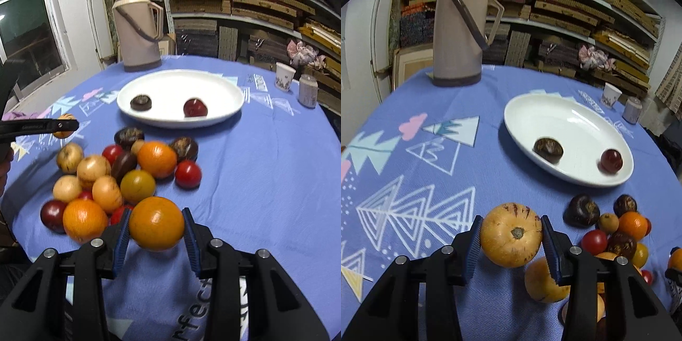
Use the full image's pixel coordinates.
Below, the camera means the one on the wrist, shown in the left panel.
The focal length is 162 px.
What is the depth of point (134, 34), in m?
0.409
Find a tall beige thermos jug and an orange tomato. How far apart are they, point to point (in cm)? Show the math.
Tall beige thermos jug: at (139, 34), depth: about 39.8 cm
Orange tomato: at (156, 223), depth: about 9.1 cm
Gap across the image: about 50.7 cm
Depth gap = 39.8 - 9.1 = 30.7 cm
Distance = sqrt(gap across the image^2 + depth gap^2) = sqrt(50.7^2 + 30.7^2) = 59.3 cm
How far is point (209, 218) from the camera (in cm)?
15.8
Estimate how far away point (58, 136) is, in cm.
21.9
